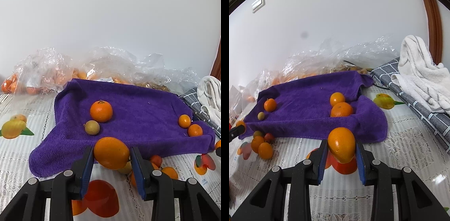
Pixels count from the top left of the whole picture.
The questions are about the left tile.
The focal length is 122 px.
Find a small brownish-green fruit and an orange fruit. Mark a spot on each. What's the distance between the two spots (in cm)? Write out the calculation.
Small brownish-green fruit: pixel (92, 127), depth ≈ 19.0 cm
Orange fruit: pixel (111, 153), depth ≈ 10.8 cm
Difference in the image plane ≈ 3.6 cm
Depth difference = 19.0 - 10.8 = 8.2 cm
Total distance = √(difference in the image plane² + depth difference²) = √(3.6² + 8.2²) = 9.0 cm
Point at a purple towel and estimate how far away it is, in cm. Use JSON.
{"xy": [140, 108], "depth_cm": 30.5}
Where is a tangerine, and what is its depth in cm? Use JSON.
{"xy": [101, 110], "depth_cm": 21.4}
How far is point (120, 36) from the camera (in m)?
0.344
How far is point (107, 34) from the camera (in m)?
0.334
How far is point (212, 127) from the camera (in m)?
0.304
